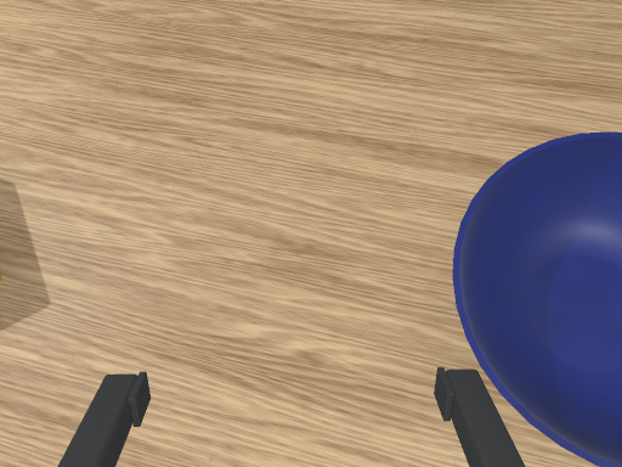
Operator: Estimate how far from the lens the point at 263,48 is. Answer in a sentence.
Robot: It's 344 mm away.
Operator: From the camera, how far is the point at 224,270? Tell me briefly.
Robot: About 283 mm.
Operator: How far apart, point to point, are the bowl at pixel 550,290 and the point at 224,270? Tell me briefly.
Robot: About 177 mm, straight-line.
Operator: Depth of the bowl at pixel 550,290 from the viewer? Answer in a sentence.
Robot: I'd say 257 mm.
